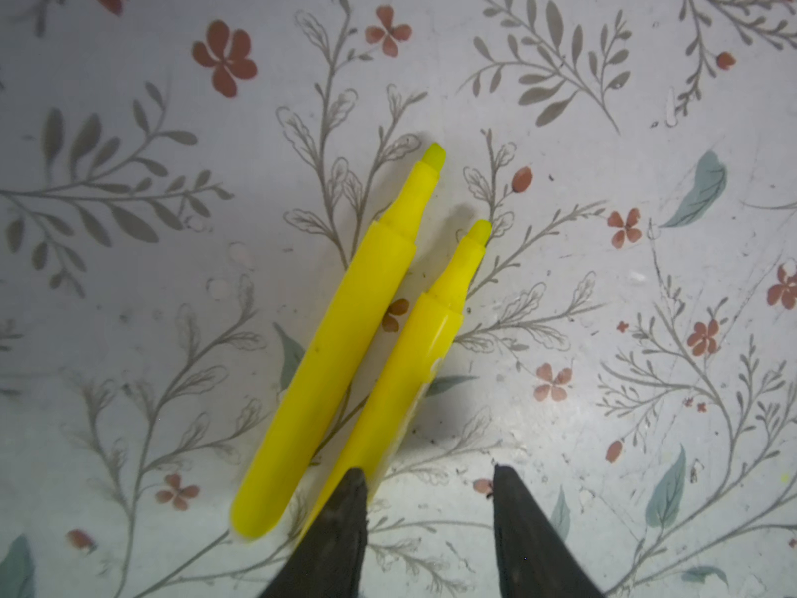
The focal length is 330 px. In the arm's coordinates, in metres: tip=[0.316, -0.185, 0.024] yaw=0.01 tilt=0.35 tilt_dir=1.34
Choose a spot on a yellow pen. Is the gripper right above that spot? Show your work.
Yellow pen: at (377, 270)
Spot straight below the gripper: (435, 454)
Offset right in the picture ~ -0.016 m
Offset up in the picture ~ 0.057 m
Picture right, in the arm's axes = (cos(yaw), sin(yaw)) = (cos(0.01), sin(0.01)) = (1.000, 0.010)
Picture up, in the arm's axes = (-sin(yaw), cos(yaw)) = (-0.010, 1.000)
Move = offset right * picture right + offset up * picture up = -0.016 * (1.000, 0.010) + 0.057 * (-0.010, 1.000) = (-0.017, 0.057) m
Goal = tip + move = (0.316, -0.185) + (-0.017, 0.057) = (0.299, -0.128) m
Distance to move = sqrt((-0.017)**2 + 0.057**2) = 0.059 m
Lined up (within 0.02 m)? 0.059 >= 0.02, so no
